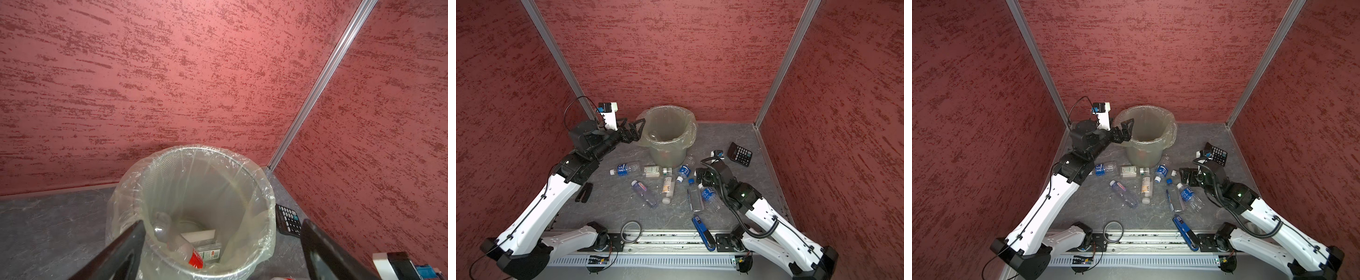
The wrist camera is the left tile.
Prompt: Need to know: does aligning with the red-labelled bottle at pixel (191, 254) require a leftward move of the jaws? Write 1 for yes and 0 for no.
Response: 1

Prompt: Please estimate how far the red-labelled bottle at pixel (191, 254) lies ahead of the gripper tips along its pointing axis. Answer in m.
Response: About 0.144 m.

